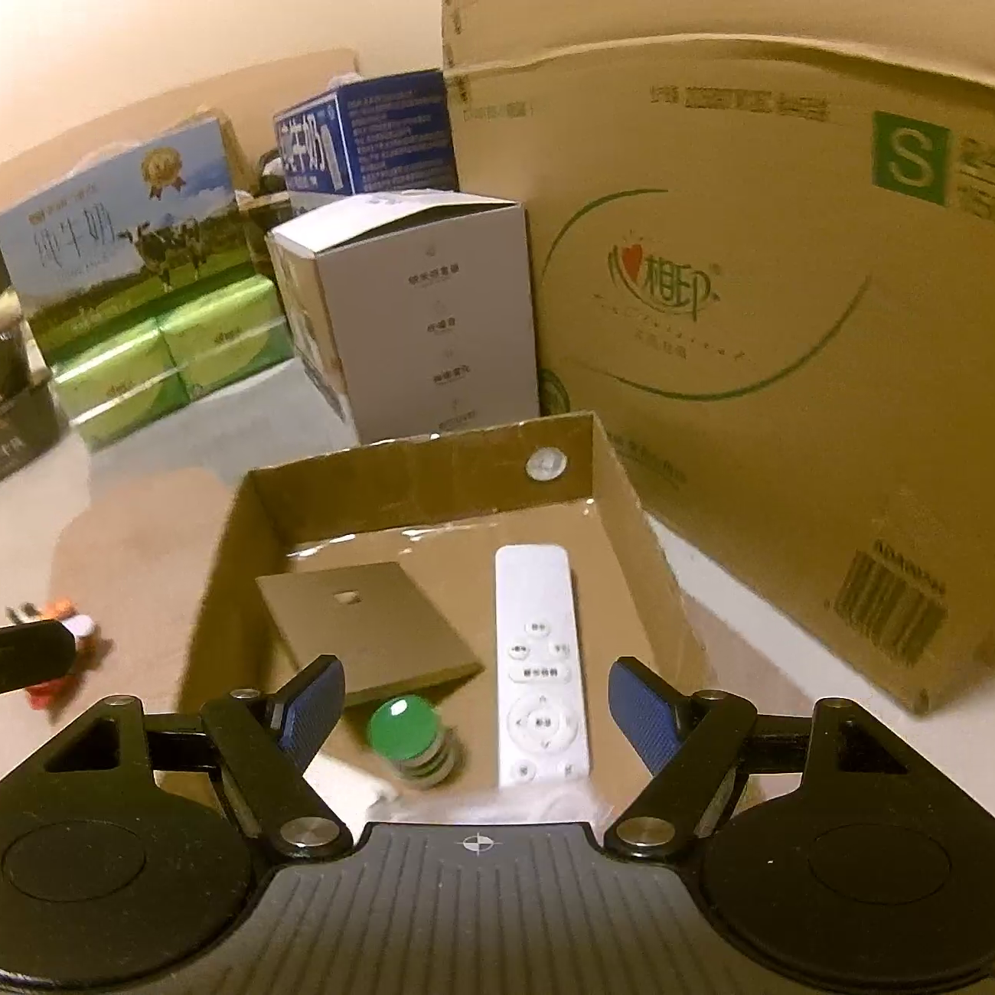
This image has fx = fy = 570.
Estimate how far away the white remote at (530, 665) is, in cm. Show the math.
Real size ≈ 3.9 cm
Opposite edges: (497, 667), (581, 663)
Size in the image = sqrt((581 - 497)^2 + (667 - 663)^2) = 84 px
Distance = focal length * real size / size in the image = 570 * 3.9 / 84 = 26.5 cm
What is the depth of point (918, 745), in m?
0.205
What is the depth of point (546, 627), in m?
0.273
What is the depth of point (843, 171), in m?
0.141
